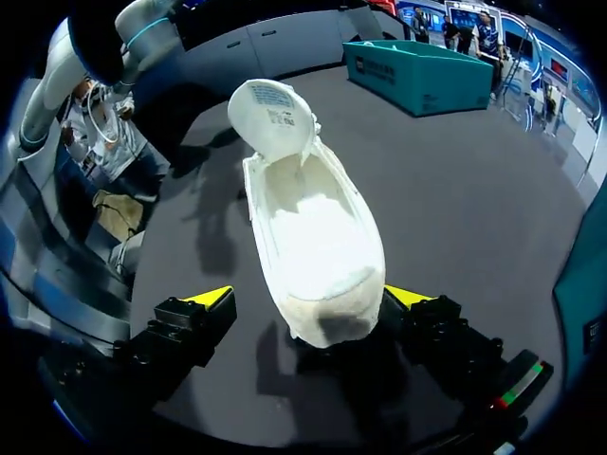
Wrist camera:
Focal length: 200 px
Which has the larger depth value, the point at [233, 252] or the tongue near [276, 114]? The point at [233, 252].
Does the point at [432, 113] appear closer to the camera than the point at [337, 109] in this picture? Answer yes or no. Yes.
The point at [248, 75] is further than the point at [457, 309] by how much? 1.782 m.
So how far away from us is the point at [395, 250] in this picture? 0.196 m.
Find the distance between the point at [196, 172] and the camera. 0.392 m.
how far is the point at [248, 75] from the tongue near [276, 114] in real life 2.434 m.
